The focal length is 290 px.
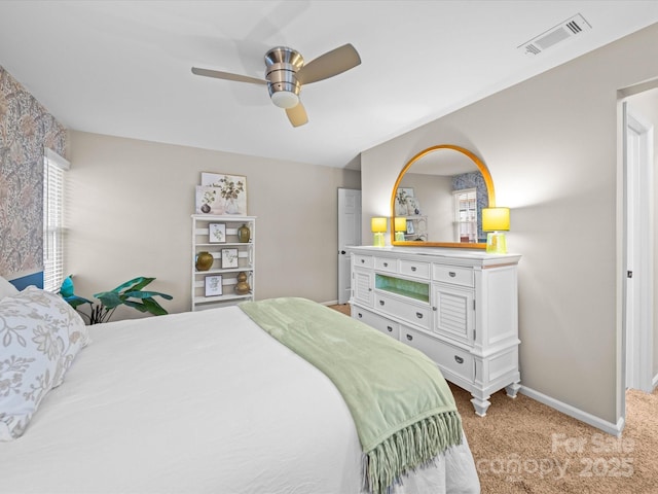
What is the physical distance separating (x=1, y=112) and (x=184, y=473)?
275 centimetres

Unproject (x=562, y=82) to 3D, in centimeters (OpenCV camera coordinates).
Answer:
(166, -116, 207)

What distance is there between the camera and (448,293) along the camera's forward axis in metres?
2.31

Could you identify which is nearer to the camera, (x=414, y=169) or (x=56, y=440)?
(x=56, y=440)

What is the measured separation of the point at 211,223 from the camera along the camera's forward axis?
158 inches

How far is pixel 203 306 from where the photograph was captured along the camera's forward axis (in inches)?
156

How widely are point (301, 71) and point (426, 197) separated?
6.06 ft

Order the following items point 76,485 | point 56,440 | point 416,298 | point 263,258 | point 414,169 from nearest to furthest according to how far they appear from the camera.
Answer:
1. point 76,485
2. point 56,440
3. point 416,298
4. point 414,169
5. point 263,258

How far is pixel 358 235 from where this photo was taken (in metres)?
5.23

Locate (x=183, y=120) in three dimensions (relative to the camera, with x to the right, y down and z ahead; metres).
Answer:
(-1.50, -1.30, 3.01)

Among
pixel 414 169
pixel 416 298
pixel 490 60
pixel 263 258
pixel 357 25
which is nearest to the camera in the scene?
pixel 357 25

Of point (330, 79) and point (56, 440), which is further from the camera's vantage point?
point (330, 79)

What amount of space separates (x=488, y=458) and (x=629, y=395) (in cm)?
154

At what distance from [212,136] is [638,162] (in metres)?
4.05

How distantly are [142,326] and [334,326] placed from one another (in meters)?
1.21

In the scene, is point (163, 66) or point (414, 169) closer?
point (163, 66)

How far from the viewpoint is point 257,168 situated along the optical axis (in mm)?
4348

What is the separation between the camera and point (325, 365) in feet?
4.10

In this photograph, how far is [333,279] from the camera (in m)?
5.04

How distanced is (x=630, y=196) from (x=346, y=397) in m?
2.71

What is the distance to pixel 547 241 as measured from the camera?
7.11 feet

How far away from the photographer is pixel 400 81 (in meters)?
2.29

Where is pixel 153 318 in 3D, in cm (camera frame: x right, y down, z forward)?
(-121, 49, 201)
